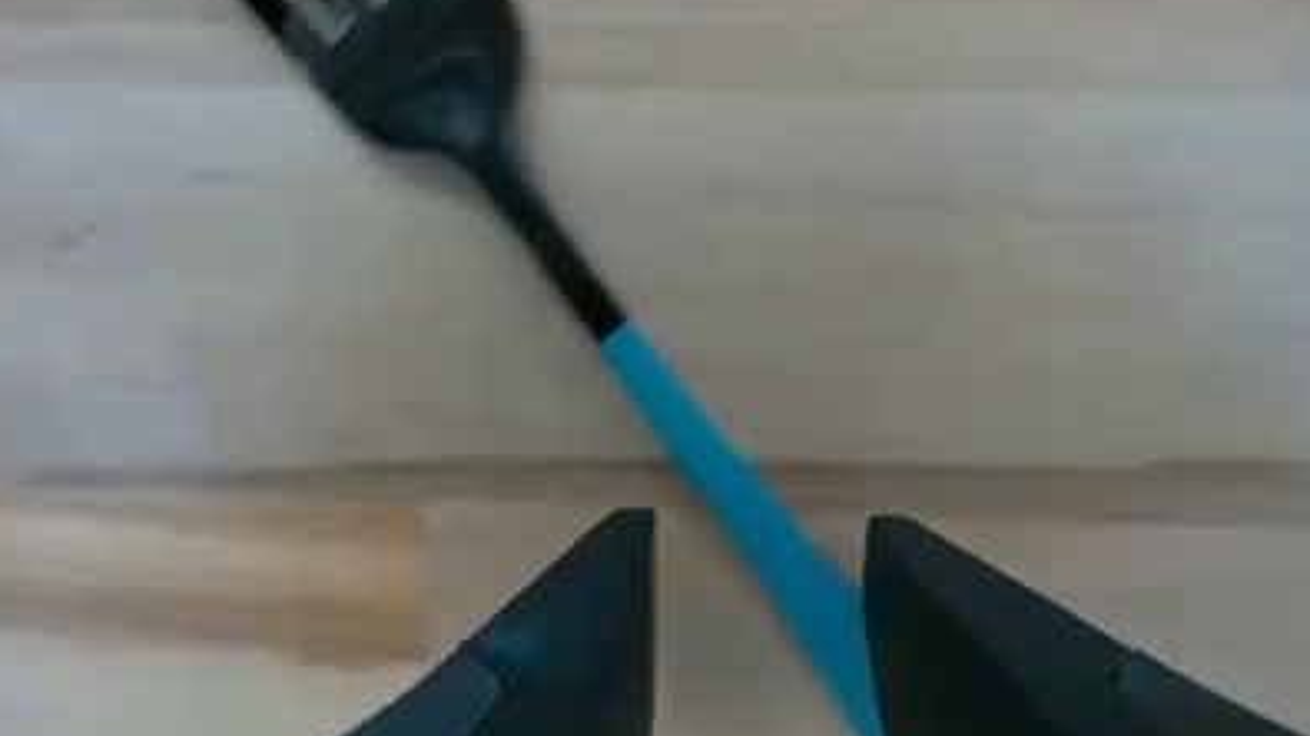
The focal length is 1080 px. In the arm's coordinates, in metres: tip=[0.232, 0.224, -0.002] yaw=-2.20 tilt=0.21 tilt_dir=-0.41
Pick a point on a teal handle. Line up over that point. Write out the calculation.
Teal handle: at (688, 442)
Going straight down, the gripper lands at: (760, 544)
Offset right in the image ≈ -0.008 m
Offset up in the image ≈ 0.011 m
Image right, in the arm's axes = (cos(yaw), sin(yaw)) = (cos(-2.20), sin(-2.20)) = (-0.589, -0.808)
Image up, in the arm's axes = (-sin(yaw), cos(yaw)) = (0.808, -0.589)
Move = offset right · image right + offset up · image up = -0.008 · (-0.589, -0.808) + 0.011 · (0.808, -0.589) = (0.014, 0.000) m
New position = tip + move = (0.232, 0.224) + (0.014, 0.000) = (0.246, 0.224) m
Length of the move = √(0.014² + 0.000²) = 0.014 m
Lined up already (within 0.02 m)? 0.014 < 0.02, so yes
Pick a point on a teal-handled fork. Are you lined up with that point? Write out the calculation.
Teal-handled fork: at (538, 230)
Going straight down, the gripper lands at: (760, 544)
Offset right in the image ≈ -0.023 m
Offset up in the image ≈ 0.034 m
Image right, in the arm's axes = (cos(yaw), sin(yaw)) = (cos(-2.20), sin(-2.20)) = (-0.589, -0.808)
Image up, in the arm's axes = (-sin(yaw), cos(yaw)) = (0.808, -0.589)
Move = offset right · image right + offset up · image up = -0.023 · (-0.589, -0.808) + 0.034 · (0.808, -0.589) = (0.041, -0.001) m
New position = tip + move = (0.232, 0.224) + (0.041, -0.001) = (0.273, 0.223) m
Length of the move = √(0.041² + (-0.001)²) = 0.041 m
Lined up (within 0.02 m)? 0.041 ≥ 0.02, so no
